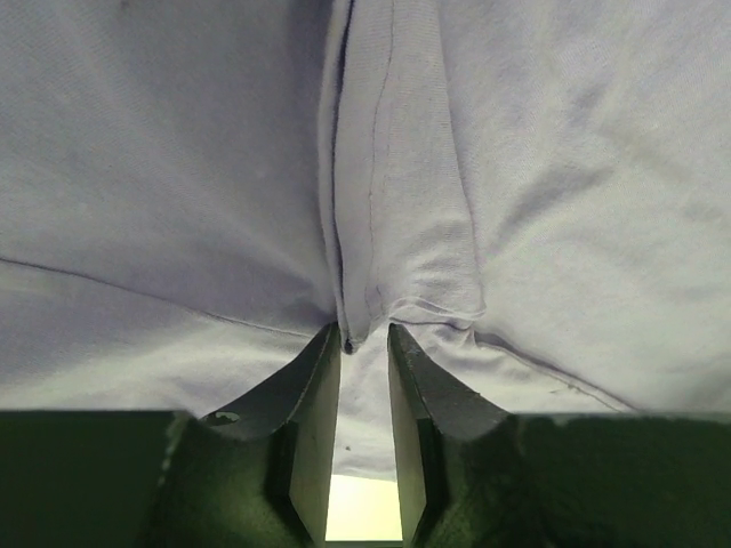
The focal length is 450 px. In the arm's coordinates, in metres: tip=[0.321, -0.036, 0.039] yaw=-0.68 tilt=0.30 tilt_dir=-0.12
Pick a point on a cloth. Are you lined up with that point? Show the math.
Cloth: at (496, 176)
Where the gripper would land: (350, 294)
Error right in the picture: about 0.054 m
Error up in the picture: about 0.037 m
Picture right, in the arm's axes = (cos(yaw), sin(yaw)) = (cos(-0.68), sin(-0.68)) = (0.778, -0.629)
Picture up, in the arm's axes = (-sin(yaw), cos(yaw)) = (0.629, 0.778)
Move = error right * picture right + error up * picture up = 0.054 * (0.778, -0.629) + 0.037 * (0.629, 0.778) = (0.065, -0.005) m
Goal = tip + move = (0.321, -0.036) + (0.065, -0.005) = (0.386, -0.041) m
Distance to move = sqrt(0.065^2 + (-0.005)^2) = 0.065 m
Lined up (within 0.02 m)? 0.065 >= 0.02, so no
